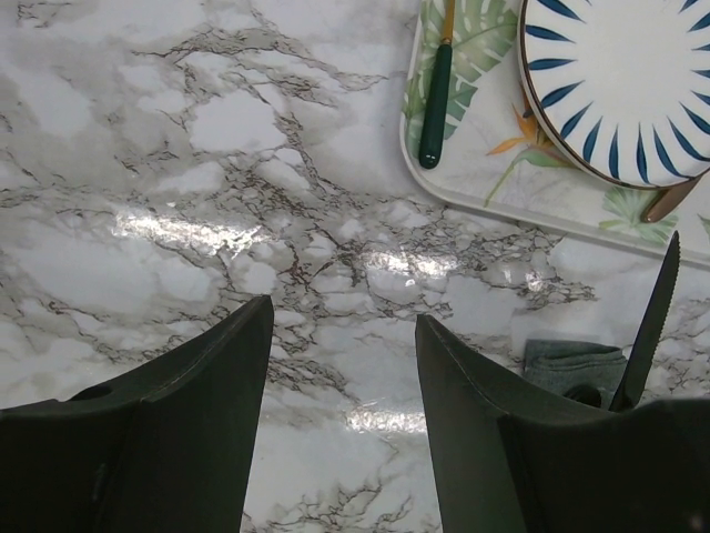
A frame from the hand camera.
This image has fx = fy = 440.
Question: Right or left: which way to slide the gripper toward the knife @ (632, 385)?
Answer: right

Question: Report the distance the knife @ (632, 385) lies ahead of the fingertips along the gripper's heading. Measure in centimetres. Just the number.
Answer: 4.0

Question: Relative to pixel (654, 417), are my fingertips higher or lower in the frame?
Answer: Higher.

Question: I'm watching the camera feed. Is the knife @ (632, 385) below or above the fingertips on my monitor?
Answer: Below.

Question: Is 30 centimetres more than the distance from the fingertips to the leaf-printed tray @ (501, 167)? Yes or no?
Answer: Yes.

